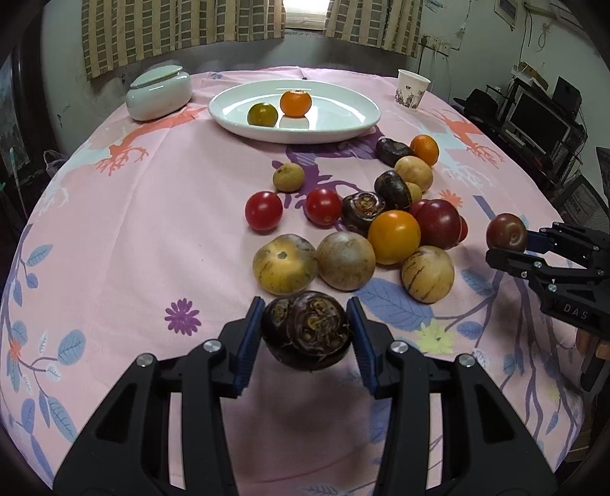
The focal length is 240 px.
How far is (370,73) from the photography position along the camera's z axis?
92.5 cm

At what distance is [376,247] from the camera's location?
6.21 inches

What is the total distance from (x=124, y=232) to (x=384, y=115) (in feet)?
1.429

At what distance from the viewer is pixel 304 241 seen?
0.149 metres

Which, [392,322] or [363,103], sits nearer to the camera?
[392,322]

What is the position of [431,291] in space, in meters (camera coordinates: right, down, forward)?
(0.085, 0.033, 0.139)

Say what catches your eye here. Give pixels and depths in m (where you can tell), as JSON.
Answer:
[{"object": "pink cloth-covered table", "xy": [133, 229], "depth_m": 0.171}, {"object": "dark purple water chestnut", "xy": [307, 329]}, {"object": "paper cup", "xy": [412, 89], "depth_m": 0.365}, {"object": "pale lidded ceramic jar", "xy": [158, 95], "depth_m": 0.289}, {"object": "orange mandarin", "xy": [296, 103], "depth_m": 0.290}, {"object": "green citrus", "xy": [262, 113], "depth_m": 0.254}]

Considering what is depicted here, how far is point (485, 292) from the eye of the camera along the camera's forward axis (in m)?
0.163

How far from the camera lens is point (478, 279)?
172mm

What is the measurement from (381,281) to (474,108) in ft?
4.594

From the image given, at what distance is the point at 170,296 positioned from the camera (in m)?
0.142

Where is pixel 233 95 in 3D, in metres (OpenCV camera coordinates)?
(-0.120, -0.246, 0.326)

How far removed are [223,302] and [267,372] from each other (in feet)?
0.179

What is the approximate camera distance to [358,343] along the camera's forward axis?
9.1 centimetres

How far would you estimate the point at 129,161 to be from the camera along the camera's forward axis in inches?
9.15

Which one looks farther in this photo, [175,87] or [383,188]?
[175,87]

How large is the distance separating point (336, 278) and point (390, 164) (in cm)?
18.1

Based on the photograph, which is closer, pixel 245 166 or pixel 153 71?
pixel 245 166
